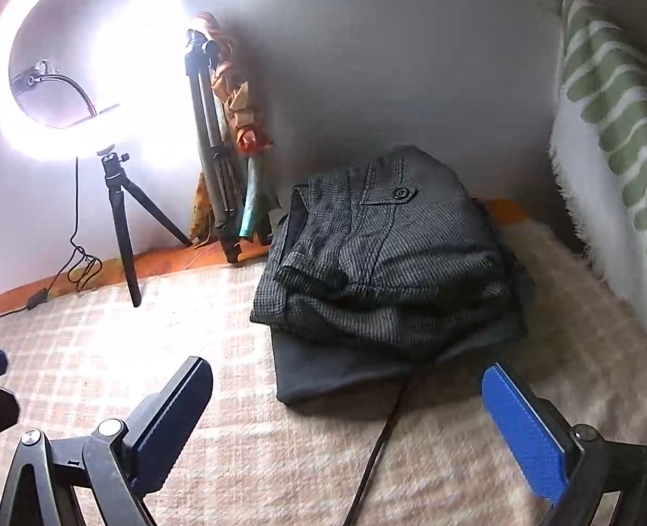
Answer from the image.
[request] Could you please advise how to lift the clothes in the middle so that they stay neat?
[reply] Support them from underneath and lift them slowly and level so that the folds don't come undone.
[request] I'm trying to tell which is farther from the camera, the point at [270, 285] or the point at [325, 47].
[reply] The point at [325, 47] is the farther one.
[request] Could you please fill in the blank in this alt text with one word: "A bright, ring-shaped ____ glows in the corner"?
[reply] Light
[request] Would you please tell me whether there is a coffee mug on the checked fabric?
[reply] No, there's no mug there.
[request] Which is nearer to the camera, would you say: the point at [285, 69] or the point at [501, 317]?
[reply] I'd say the point at [501, 317].
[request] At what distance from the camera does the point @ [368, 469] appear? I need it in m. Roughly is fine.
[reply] About 0.25 meters.
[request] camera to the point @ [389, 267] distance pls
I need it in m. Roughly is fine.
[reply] Roughly 0.30 meters from the viewpoint.
